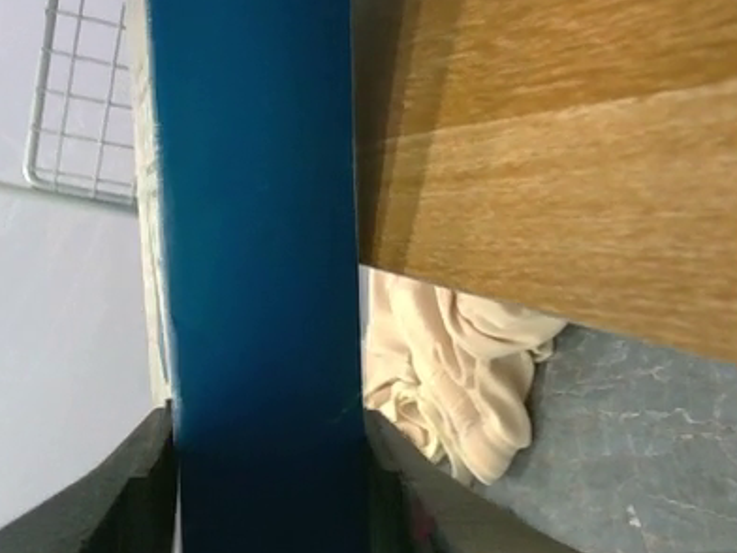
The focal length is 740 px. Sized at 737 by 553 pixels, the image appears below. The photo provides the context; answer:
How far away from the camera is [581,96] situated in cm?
7.9

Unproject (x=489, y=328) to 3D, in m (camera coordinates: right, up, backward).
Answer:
(0.072, -0.032, -0.456)

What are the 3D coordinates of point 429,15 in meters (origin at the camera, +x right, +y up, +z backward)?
(0.009, 0.039, -0.114)

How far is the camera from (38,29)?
652 mm

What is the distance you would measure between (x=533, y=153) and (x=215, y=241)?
5.1cm

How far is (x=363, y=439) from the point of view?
0.401 ft

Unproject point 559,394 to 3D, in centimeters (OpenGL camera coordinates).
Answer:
(11.6, -7.3, -46.5)

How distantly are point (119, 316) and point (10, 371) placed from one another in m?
0.118

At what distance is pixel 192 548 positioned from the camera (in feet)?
0.384

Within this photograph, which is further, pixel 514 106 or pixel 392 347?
pixel 392 347

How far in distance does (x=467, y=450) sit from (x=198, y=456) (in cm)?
38.9

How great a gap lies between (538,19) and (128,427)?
71.7 cm

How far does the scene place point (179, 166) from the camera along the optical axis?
0.112 meters

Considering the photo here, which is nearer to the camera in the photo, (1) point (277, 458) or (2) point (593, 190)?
(2) point (593, 190)

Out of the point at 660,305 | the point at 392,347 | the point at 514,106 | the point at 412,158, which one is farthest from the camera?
the point at 392,347

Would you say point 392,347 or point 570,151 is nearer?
point 570,151

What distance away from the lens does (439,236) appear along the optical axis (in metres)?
0.104

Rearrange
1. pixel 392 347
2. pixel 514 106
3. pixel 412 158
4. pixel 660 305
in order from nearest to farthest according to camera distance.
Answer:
pixel 660 305
pixel 514 106
pixel 412 158
pixel 392 347

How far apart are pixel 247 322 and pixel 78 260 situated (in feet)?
2.075

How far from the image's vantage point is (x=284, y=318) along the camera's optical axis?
0.117 metres

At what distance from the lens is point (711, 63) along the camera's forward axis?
0.211 ft

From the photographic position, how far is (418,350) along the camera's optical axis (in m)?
0.539
